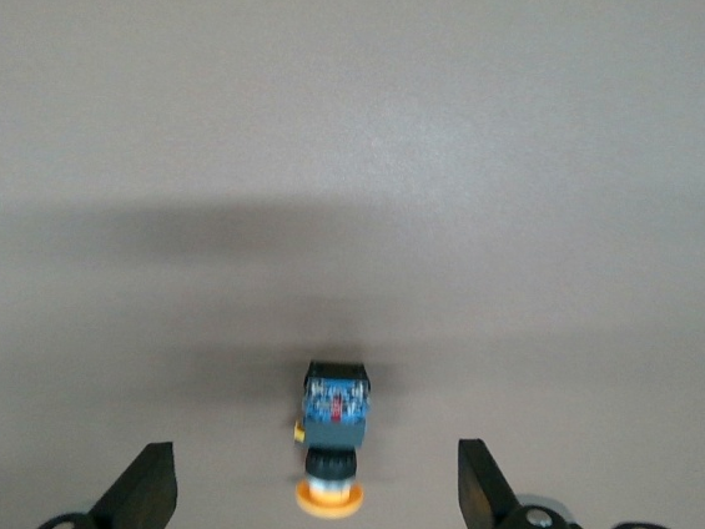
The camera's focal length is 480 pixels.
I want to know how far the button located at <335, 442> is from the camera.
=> 249 millimeters
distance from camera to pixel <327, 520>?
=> 285 millimeters
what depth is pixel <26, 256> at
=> 255 millimeters
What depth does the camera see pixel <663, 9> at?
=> 250 millimeters
